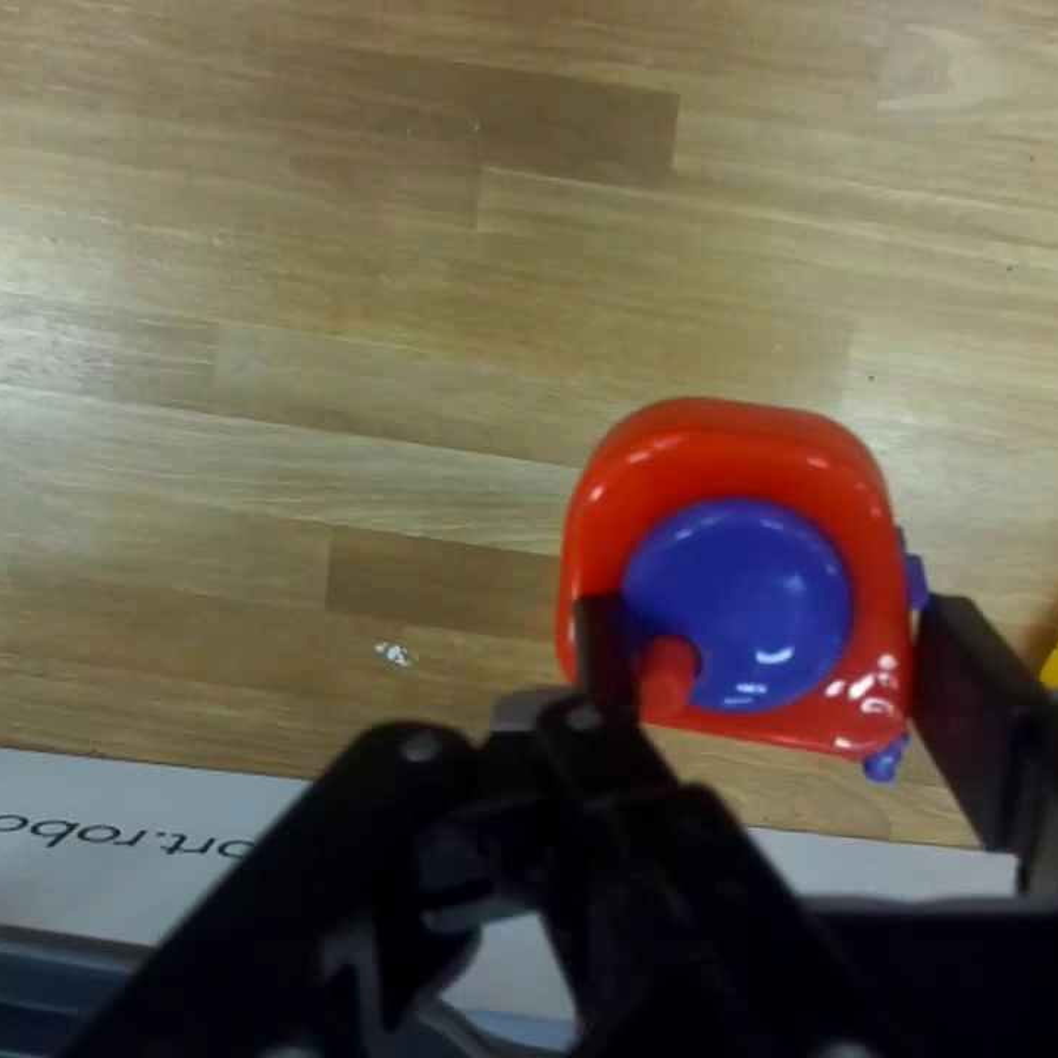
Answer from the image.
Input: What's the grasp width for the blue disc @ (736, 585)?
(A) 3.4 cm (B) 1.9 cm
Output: A
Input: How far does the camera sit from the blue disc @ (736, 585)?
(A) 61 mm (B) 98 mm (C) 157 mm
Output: C
